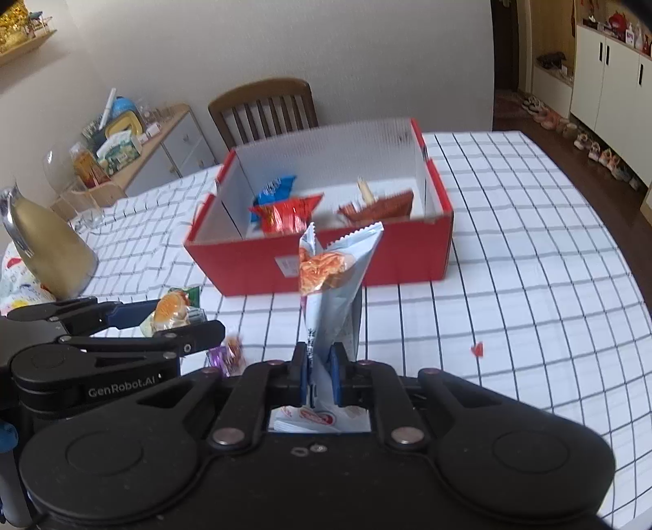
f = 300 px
(1) Is the point at column 424, row 100 less than 50 cm away from where the picture was taken? Reply YES or NO.
Solution: NO
(2) I'd like the distance from the camera to the point at column 259, row 102.
Solution: 103.4 cm
(3) Give me the depth of the point at column 274, row 110.
Solution: 105.6 cm
(4) Who's closer to the camera, the point at column 330, row 88 or the point at column 126, row 456?
Solution: the point at column 126, row 456
(5) Estimate, in the real 3D scene, the distance from the point at column 330, row 88 to the point at column 274, row 110.
Solution: 23.9 cm
